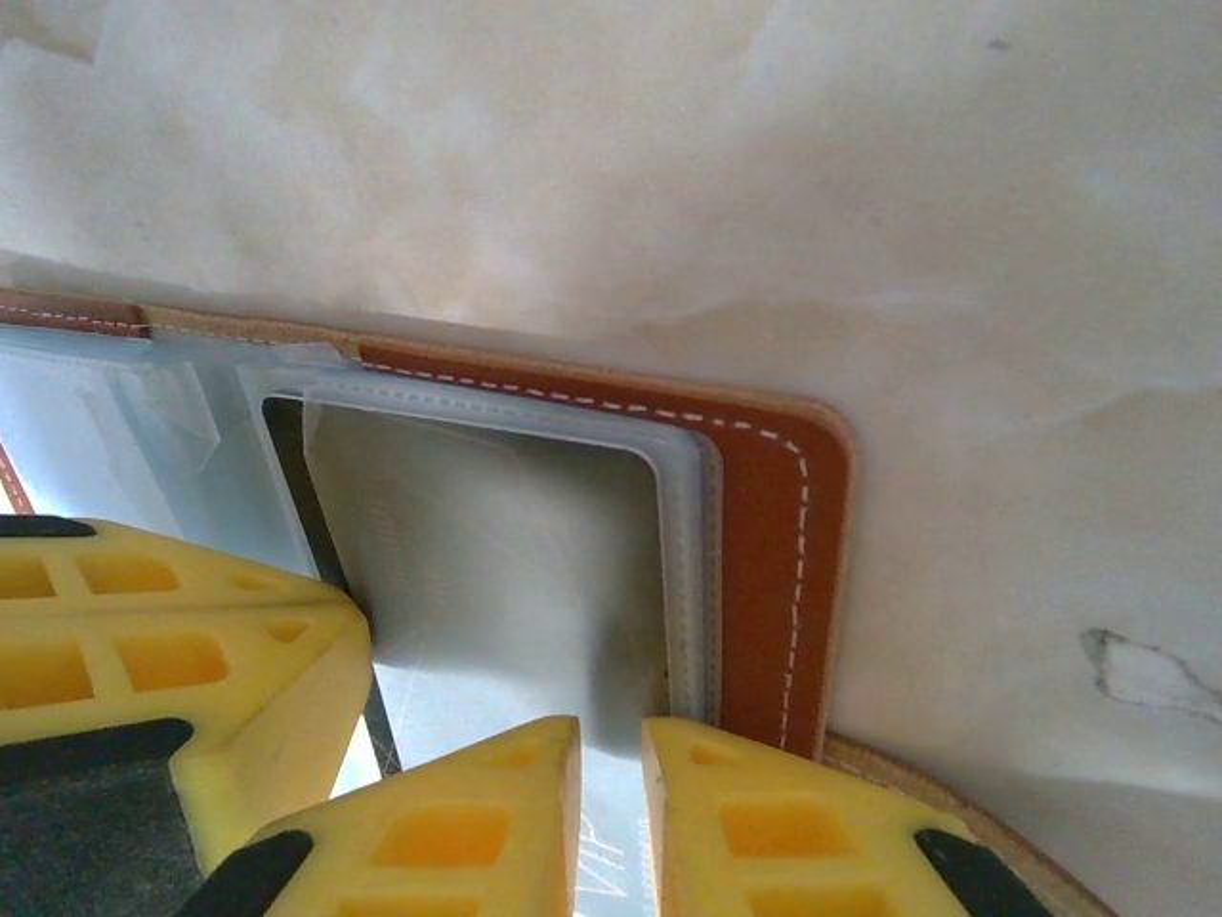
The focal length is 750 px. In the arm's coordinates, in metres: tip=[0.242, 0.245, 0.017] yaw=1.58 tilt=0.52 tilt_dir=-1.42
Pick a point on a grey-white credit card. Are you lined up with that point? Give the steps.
Grey-white credit card: at (497, 554)
Going straight down, the gripper lands at: (631, 727)
Offset right in the picture ≈ -0.019 m
Offset up in the picture ≈ 0.021 m
Picture right, in the arm's axes = (cos(yaw), sin(yaw)) = (cos(1.58), sin(1.58)) = (-0.009, 1.000)
Picture up, in the arm's axes = (-sin(yaw), cos(yaw)) = (-1.000, -0.009)
Move = offset right * picture right + offset up * picture up = -0.019 * (-0.009, 1.000) + 0.021 * (-1.000, -0.009) = (-0.021, -0.019) m
Target = tip + move = (0.242, 0.245) + (-0.021, -0.019) = (0.221, 0.226) m
Distance to move = sqrt((-0.021)^2 + (-0.019)^2) = 0.028 m
Lined up (within 0.02 m)? 0.028 >= 0.02, so no
